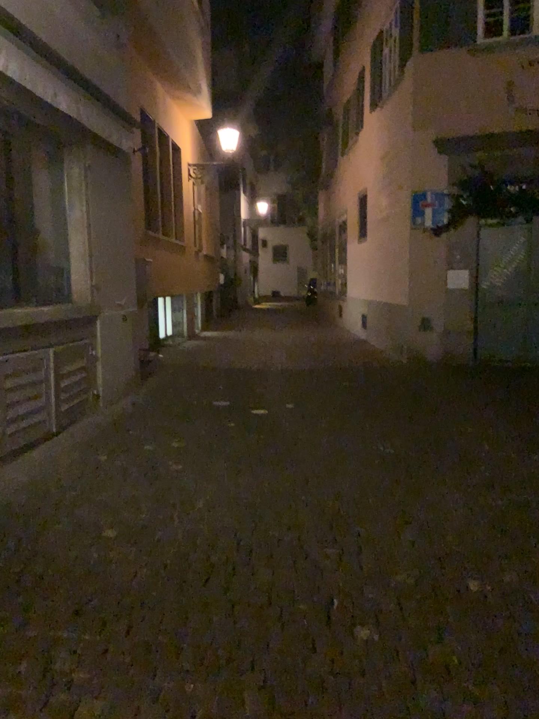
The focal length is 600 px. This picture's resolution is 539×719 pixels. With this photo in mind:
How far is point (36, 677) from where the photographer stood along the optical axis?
214 cm

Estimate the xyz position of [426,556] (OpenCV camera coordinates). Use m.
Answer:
(0.83, 1.08, 3.16)

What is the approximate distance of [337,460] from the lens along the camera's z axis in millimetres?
4645

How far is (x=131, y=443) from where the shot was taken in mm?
4891

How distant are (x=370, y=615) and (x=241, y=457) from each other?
2169mm

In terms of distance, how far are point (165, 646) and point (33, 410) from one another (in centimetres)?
295

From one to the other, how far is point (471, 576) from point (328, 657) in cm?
103

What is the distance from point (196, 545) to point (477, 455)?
8.67ft

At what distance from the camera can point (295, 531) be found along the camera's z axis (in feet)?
11.1

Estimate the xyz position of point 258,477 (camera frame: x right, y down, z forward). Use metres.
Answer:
(-0.07, 0.88, 4.22)

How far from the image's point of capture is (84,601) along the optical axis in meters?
2.61

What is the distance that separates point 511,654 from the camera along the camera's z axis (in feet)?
7.73

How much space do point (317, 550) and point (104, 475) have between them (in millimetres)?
1726

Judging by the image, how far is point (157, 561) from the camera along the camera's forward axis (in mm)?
2973

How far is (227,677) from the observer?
2170 millimetres

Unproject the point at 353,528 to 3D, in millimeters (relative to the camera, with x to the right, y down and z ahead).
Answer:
(491, 1015, 3459)

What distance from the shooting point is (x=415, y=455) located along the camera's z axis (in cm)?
482

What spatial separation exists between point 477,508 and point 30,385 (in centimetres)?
345
